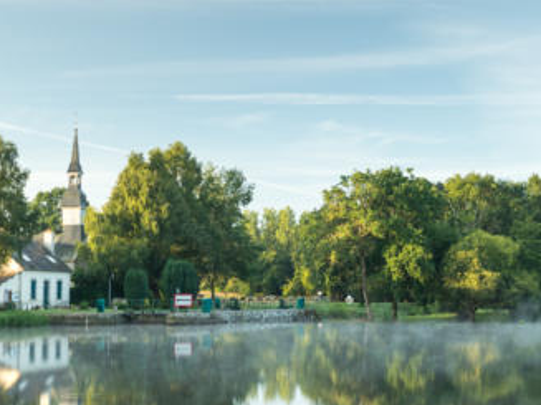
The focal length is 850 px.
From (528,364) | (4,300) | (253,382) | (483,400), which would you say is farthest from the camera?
(4,300)

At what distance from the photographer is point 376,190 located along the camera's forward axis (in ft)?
222

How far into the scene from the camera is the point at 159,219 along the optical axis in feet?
242

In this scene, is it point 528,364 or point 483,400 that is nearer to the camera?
point 483,400

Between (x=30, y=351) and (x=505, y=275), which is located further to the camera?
(x=505, y=275)

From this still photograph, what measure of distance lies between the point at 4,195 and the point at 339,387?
45.1 meters

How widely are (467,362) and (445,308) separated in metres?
53.9

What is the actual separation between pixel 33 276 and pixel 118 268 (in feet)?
22.7

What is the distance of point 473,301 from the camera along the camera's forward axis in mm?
71600

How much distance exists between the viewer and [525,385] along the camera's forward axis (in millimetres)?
16840

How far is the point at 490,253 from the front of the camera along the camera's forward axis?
7098cm

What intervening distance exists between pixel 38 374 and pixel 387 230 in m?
48.7

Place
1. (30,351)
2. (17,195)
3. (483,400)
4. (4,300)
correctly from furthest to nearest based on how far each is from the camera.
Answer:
(4,300) → (17,195) → (30,351) → (483,400)

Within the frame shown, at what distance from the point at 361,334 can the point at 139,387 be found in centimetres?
2725

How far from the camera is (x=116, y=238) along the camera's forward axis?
239 feet

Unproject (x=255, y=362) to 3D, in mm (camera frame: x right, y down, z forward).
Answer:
(-390, 4422, 23862)

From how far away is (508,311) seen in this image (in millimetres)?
74395

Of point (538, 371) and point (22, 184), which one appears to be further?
point (22, 184)

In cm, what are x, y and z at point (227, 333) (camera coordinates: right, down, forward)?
(-225, 694, 4606)

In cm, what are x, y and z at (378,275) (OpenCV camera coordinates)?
(877, 591, 6927)

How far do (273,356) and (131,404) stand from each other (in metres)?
12.8

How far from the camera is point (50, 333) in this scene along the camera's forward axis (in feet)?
150

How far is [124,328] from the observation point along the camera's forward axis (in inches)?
2098
